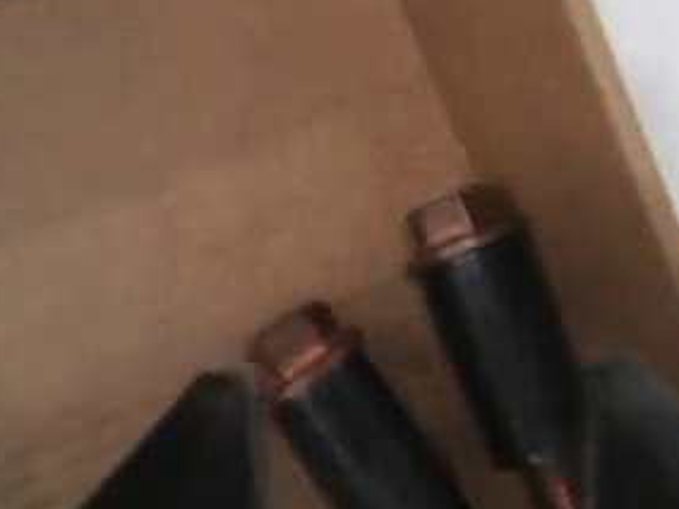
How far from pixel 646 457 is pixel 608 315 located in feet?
0.349

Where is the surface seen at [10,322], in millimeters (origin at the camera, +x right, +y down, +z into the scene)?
(-54, 11, 202)

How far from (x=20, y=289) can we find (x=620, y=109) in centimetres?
10.3

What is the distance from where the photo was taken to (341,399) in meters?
0.200

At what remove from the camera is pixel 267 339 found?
0.204m

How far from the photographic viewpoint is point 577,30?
174mm

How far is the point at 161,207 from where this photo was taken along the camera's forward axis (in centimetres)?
21.0

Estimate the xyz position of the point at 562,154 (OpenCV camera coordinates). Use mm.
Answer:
(37, -16, 194)

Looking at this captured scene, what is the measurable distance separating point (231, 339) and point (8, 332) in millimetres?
37

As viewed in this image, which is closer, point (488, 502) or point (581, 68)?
point (581, 68)

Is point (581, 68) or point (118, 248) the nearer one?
point (581, 68)

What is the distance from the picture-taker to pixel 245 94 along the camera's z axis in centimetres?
21.6

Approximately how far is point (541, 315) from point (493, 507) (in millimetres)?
35

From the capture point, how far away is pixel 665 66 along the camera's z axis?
238mm

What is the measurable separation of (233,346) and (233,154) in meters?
0.034

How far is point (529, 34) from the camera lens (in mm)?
187

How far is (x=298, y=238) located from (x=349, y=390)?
3.1cm

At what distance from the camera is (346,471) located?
0.650ft

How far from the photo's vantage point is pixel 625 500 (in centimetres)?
9.8

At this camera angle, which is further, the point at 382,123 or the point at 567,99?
the point at 382,123

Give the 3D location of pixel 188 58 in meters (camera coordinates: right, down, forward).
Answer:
(-0.027, -0.035, 0.214)
